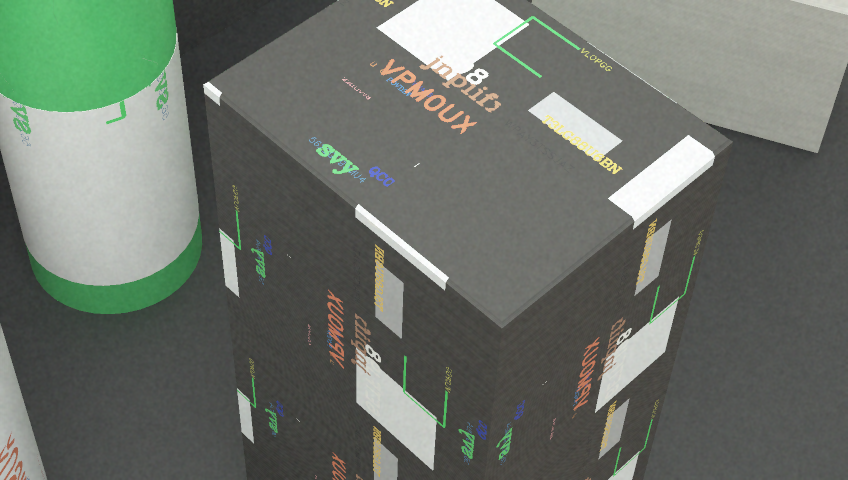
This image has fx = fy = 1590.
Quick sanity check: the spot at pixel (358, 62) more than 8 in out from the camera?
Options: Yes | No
Yes
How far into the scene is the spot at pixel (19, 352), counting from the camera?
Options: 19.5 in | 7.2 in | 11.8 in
19.5 in
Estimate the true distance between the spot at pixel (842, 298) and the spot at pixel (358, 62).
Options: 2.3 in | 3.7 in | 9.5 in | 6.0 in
9.5 in
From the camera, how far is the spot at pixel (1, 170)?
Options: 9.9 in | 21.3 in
21.3 in
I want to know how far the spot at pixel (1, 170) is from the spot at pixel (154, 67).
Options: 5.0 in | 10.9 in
5.0 in
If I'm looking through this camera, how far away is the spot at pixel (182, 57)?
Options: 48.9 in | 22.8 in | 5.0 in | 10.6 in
22.8 in
